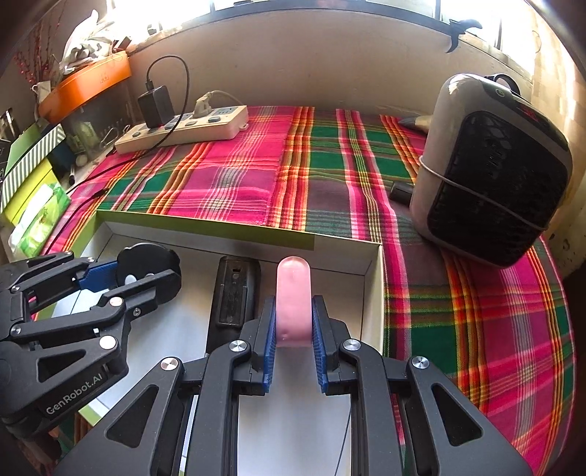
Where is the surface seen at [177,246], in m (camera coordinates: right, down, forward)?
(-0.088, 0.001, 0.160)

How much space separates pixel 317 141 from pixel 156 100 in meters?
0.260

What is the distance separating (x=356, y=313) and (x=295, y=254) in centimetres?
5.1

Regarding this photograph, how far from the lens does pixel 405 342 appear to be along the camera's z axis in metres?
0.114

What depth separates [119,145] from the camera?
0.287 metres

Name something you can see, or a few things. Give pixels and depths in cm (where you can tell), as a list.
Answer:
- pink rounded stick [293,297]: 10.9 cm
- small grey heater [491,168]

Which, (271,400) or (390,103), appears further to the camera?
(390,103)

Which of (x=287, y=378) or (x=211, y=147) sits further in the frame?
(x=211, y=147)

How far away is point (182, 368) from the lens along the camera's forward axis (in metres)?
0.065

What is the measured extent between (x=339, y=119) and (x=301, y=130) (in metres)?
0.072

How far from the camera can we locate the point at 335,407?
0.095 meters

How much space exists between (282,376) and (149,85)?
42.0 cm

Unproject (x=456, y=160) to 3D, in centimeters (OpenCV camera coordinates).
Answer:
(9.5, -4.9, 9.7)

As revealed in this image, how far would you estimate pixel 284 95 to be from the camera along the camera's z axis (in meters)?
0.355

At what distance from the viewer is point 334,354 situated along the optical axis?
0.074 m

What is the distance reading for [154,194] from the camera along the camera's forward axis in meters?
0.209

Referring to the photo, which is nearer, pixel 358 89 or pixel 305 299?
pixel 305 299

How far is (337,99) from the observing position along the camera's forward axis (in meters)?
0.339
